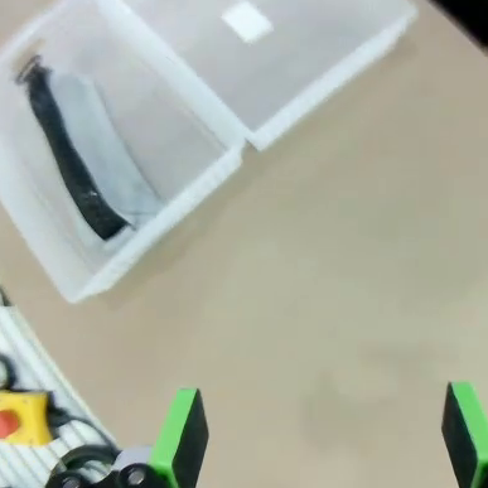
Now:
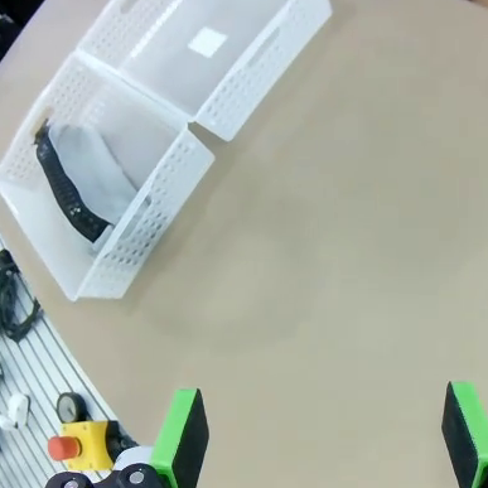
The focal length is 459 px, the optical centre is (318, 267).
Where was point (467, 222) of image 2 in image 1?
[471, 295]
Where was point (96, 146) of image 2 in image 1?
[91, 103]
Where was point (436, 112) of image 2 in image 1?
[466, 189]
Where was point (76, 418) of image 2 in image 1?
[5, 383]
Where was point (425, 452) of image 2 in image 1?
[403, 472]
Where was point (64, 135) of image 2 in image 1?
[63, 86]
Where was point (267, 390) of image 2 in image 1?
[272, 409]
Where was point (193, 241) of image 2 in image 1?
[206, 249]
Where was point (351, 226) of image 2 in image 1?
[374, 275]
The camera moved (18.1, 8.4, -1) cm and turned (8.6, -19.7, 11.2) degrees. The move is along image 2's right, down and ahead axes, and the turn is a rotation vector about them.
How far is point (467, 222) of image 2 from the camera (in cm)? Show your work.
In image 1: (471, 295)
Lens distortion: too large to triangulate
Depth ≈ 37.8 cm
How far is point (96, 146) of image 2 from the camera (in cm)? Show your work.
In image 1: (91, 103)
Lens distortion: too large to triangulate
Depth ≈ 53.4 cm
